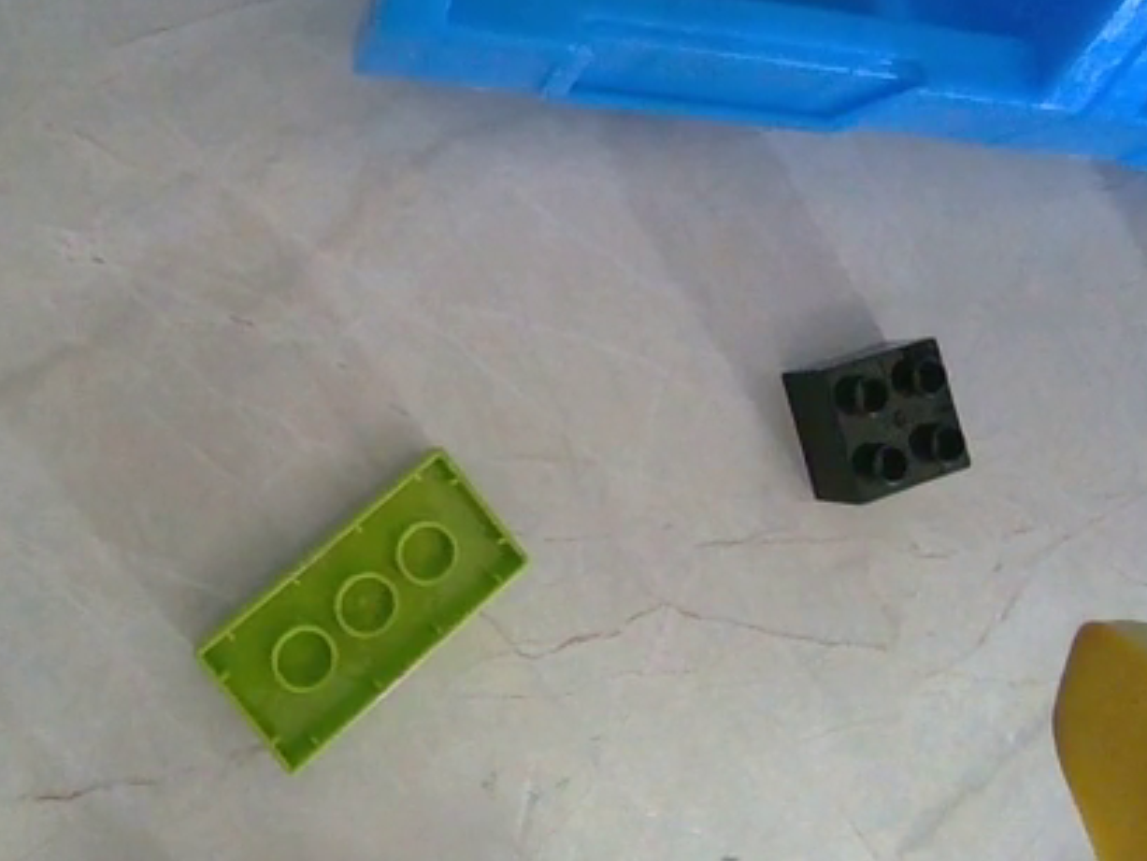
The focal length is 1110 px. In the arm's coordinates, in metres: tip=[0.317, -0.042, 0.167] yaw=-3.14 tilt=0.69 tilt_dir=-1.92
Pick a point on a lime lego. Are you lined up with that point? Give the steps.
Lime lego: pixel (365, 604)
Going straight down, the gripper lands at: (310, 565)
Offset right in the image ≈ 0.011 m
Offset up in the image ≈ -0.008 m
Image right, in the arm's axes = (cos(yaw), sin(yaw)) = (cos(-3.14), sin(-3.14)) = (-1.000, -0.002)
Image up, in the arm's axes = (-sin(yaw), cos(yaw)) = (0.002, -1.000)
Move = offset right × image right + offset up × image up = 0.011 × (-1.000, -0.002) + (-0.008) × (0.002, -1.000) = (-0.011, 0.008) m
New position = tip + move = (0.317, -0.042) + (-0.011, 0.008) = (0.306, -0.034) m
Distance to move = √((-0.011)² + 0.008²) = 0.014 m
Lined up (within 0.02 m)? 0.014 < 0.02, so yes
